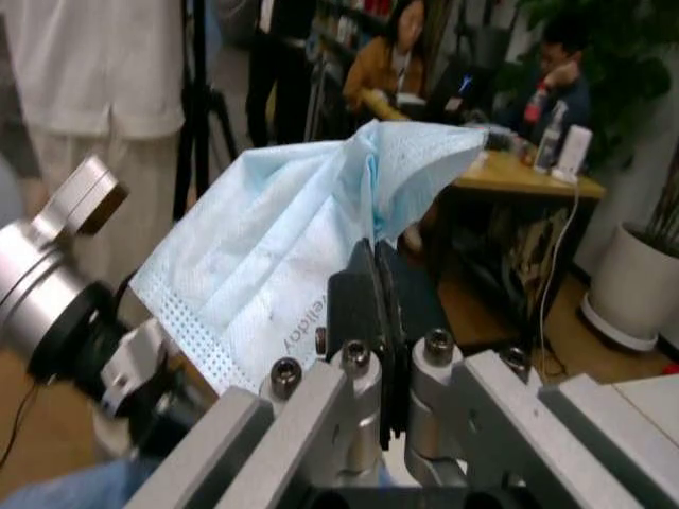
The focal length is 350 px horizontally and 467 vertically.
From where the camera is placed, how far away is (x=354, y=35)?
271.2cm

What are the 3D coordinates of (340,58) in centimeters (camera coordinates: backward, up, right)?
(-263.0, 116.0, 3.0)

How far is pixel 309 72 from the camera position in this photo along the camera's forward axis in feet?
8.795

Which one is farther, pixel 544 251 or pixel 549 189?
pixel 544 251

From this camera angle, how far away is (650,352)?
201.4 cm

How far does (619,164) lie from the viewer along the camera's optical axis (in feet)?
7.489

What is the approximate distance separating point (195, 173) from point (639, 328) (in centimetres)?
233.0

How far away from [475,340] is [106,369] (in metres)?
1.826

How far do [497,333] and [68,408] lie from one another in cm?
196.0

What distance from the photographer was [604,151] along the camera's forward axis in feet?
7.146

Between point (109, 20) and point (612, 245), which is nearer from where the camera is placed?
point (109, 20)

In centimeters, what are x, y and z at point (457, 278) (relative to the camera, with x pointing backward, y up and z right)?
(-221.8, -9.1, 78.8)

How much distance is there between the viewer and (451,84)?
1.546 metres

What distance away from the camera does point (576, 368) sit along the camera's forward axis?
5.974 ft

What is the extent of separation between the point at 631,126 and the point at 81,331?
9.747ft

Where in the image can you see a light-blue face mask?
(286, 249)

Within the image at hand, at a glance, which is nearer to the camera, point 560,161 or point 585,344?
point 560,161

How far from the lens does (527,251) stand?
2.118m
